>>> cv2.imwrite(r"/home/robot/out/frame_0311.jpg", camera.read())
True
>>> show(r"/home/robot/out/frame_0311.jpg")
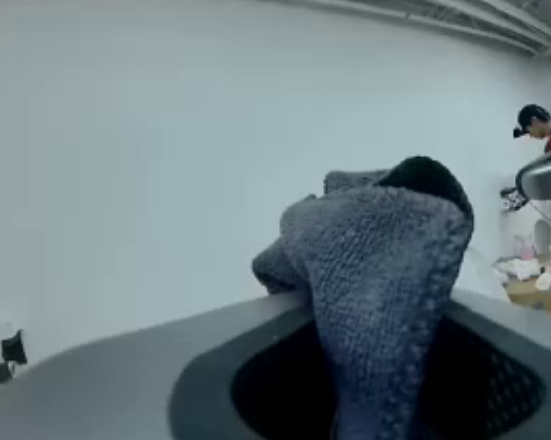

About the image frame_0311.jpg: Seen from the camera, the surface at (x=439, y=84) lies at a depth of 1.85 m.
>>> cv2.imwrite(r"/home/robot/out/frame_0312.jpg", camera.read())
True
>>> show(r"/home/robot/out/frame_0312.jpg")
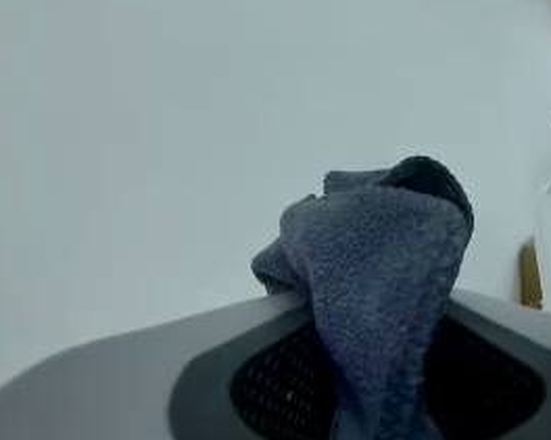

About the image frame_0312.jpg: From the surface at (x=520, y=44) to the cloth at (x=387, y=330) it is 1.89 m.
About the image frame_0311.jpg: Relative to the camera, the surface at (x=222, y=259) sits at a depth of 1.23 m.
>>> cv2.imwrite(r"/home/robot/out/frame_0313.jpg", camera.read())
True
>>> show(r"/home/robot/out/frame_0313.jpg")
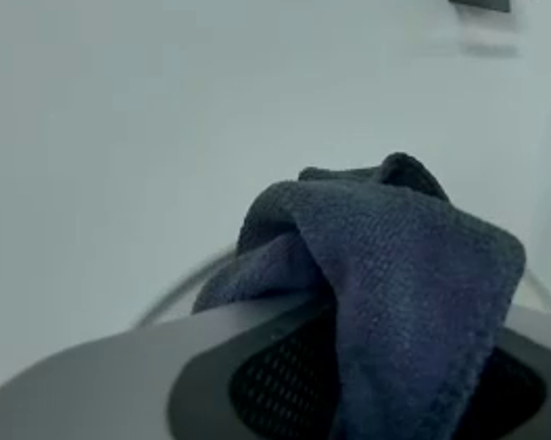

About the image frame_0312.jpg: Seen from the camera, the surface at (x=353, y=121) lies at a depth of 0.81 m.
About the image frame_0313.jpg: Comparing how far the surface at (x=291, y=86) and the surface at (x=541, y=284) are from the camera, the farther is the surface at (x=541, y=284).
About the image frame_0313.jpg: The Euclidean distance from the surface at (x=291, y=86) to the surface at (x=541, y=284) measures 0.76 m.
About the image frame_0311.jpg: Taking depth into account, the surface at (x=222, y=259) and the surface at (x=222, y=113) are 0.58 m apart.
